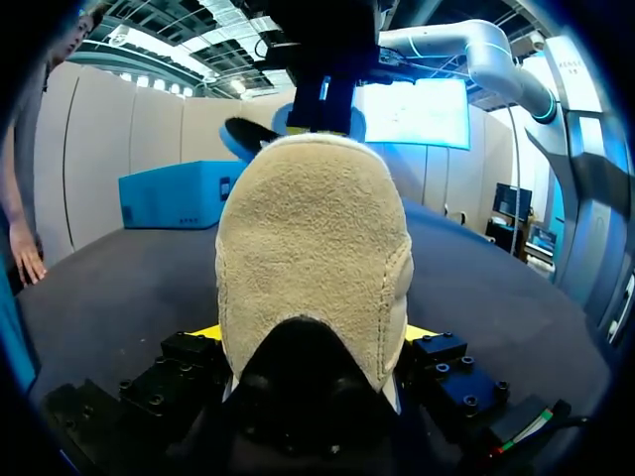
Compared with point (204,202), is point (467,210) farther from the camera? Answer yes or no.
Yes
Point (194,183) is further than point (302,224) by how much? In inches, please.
11.7
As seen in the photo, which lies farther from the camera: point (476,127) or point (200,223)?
point (476,127)
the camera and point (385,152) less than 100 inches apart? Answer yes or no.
Yes
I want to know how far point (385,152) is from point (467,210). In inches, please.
46.0
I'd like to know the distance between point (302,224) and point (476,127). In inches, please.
109.2
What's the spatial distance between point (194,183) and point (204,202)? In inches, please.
1.8
